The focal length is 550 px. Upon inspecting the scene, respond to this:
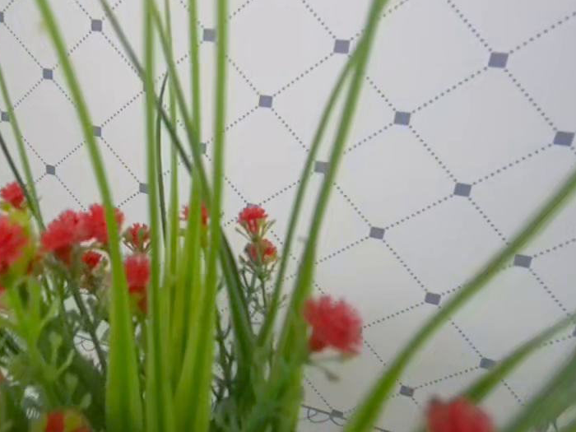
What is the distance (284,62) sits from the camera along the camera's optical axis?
30.4 centimetres

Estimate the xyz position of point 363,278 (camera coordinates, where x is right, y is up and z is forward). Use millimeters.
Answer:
(39, -34, 323)

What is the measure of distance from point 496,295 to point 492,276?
0.014 m

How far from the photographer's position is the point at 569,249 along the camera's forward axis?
11.84 inches

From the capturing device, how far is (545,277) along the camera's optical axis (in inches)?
12.04

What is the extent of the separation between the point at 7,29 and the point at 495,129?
0.277 m

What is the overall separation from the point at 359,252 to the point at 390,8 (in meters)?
0.113

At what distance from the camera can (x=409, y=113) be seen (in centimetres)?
29.9

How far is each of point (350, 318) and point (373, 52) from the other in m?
0.232

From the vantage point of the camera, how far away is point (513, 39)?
283 millimetres

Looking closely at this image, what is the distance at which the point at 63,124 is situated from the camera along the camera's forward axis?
13.27 inches

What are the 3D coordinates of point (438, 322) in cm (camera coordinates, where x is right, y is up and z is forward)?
(7.6, -5.4, 31.4)

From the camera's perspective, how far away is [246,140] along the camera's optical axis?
1.043 feet

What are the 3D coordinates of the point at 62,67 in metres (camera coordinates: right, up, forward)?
(-0.138, 0.084, 0.328)

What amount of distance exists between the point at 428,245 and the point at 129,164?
0.576 feet

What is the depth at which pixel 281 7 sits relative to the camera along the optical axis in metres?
0.299

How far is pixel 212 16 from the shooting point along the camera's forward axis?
30.5 centimetres
